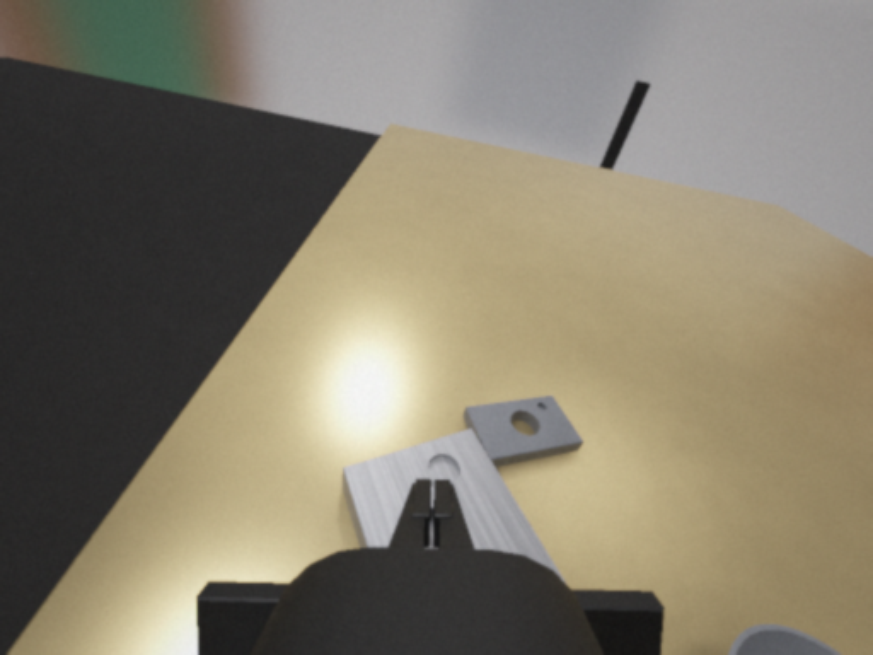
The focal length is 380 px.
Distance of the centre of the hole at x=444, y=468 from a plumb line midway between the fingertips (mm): 30
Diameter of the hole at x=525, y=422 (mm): 19
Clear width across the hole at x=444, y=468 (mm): 17
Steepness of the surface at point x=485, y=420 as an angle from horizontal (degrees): 1
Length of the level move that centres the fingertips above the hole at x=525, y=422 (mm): 96
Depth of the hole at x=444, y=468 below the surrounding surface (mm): 3
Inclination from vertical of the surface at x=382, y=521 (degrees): 90
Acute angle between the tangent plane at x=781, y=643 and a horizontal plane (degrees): 48
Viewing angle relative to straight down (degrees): 53
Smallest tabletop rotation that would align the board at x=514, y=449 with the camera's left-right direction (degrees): 18
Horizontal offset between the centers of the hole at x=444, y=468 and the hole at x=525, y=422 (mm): 69
